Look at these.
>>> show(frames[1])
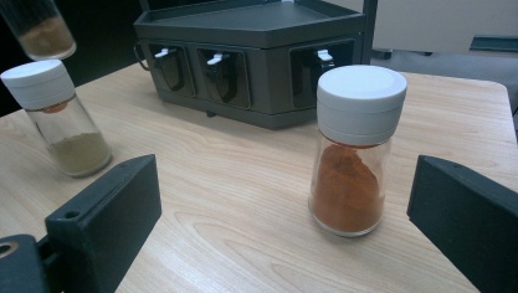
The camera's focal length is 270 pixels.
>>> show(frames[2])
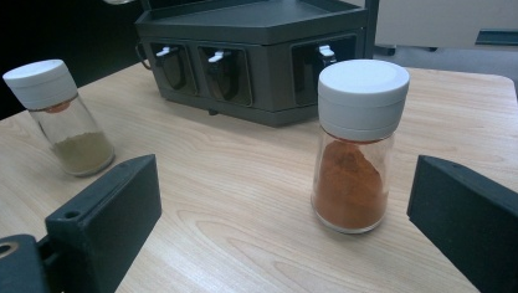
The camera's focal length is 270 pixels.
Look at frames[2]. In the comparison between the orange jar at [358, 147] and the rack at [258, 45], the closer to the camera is the orange jar.
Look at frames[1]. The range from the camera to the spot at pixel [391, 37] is 135.1 cm.
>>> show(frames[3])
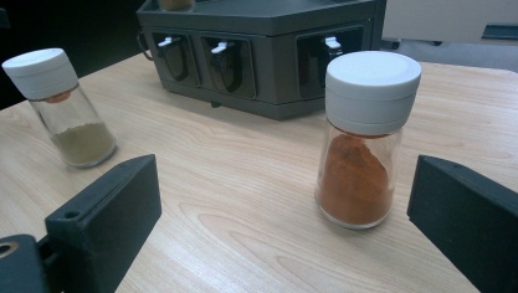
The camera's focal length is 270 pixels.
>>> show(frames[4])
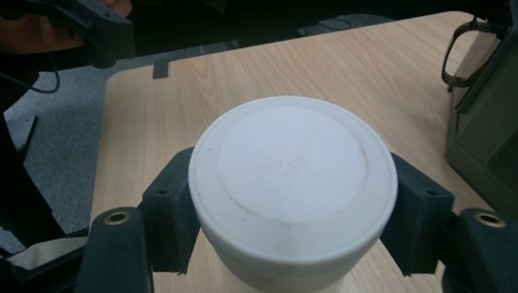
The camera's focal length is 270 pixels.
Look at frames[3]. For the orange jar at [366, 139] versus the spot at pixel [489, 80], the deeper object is the spot at pixel [489, 80].
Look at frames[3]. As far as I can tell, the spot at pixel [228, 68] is 34.2 cm from the camera.
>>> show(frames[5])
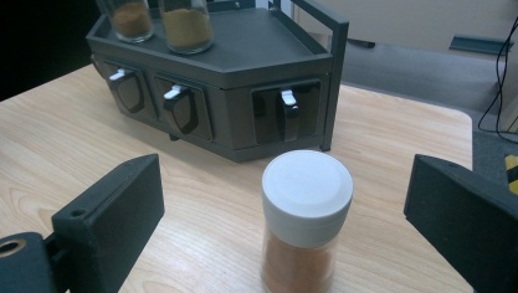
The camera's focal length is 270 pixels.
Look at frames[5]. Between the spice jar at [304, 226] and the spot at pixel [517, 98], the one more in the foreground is the spice jar at [304, 226].
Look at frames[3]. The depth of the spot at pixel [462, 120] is 32.3 cm.
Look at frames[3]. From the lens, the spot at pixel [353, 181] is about 19.2 cm away.
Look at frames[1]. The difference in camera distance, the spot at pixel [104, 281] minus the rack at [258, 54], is -25.0 cm.
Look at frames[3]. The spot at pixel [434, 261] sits 19.4 cm from the camera.
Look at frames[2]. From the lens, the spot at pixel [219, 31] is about 33.1 cm away.
